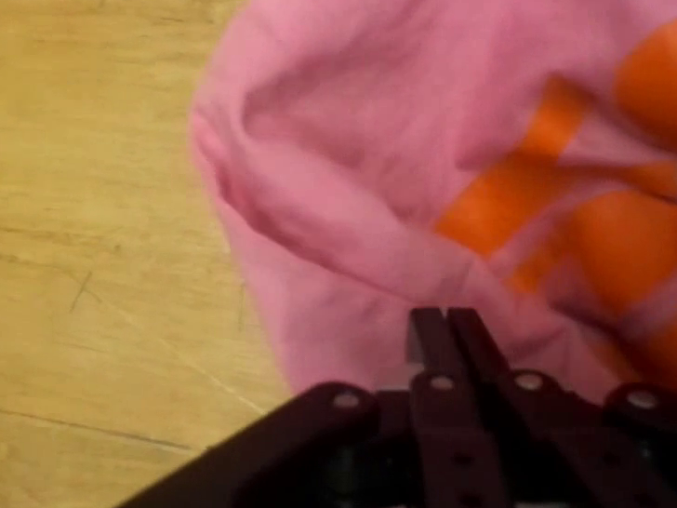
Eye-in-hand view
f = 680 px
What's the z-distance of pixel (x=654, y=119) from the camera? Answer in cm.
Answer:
Close to 18 centimeters.
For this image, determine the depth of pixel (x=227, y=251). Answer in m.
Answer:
Pixel (x=227, y=251) sits about 0.24 meters away.
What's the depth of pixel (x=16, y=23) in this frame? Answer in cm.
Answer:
Depth: 25 centimeters.
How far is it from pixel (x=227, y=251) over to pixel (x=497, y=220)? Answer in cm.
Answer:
I'd say 9 centimeters.
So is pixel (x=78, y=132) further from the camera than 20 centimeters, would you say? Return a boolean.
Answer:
True
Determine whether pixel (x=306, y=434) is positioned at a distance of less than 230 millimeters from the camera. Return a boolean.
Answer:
True
